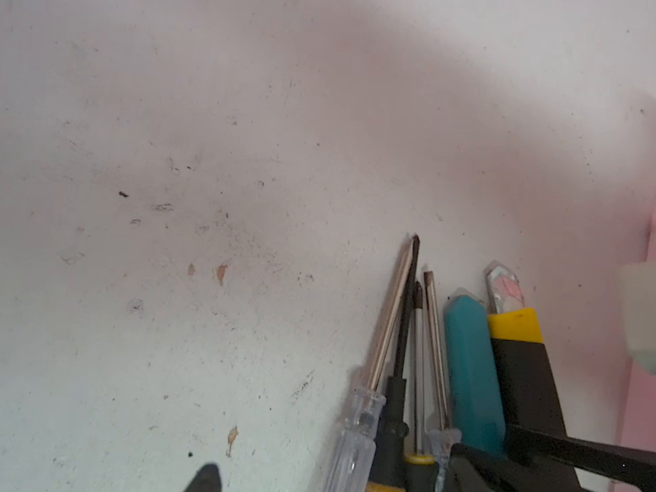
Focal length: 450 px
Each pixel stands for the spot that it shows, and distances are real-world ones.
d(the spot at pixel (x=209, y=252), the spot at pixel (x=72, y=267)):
5.1 cm
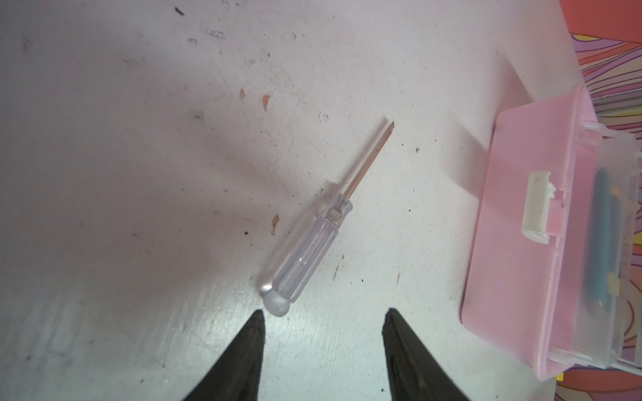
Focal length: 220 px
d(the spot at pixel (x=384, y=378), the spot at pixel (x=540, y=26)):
52.3 cm
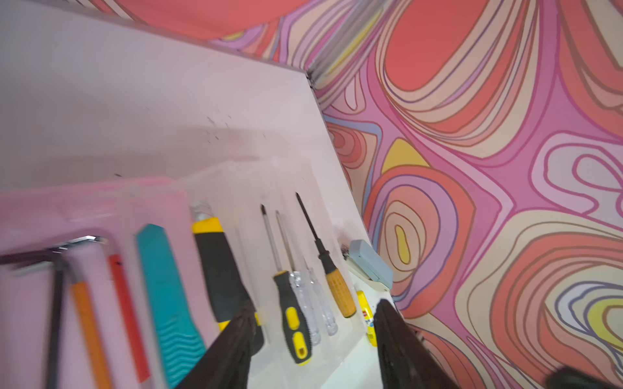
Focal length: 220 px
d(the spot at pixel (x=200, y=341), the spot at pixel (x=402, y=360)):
20.9 cm
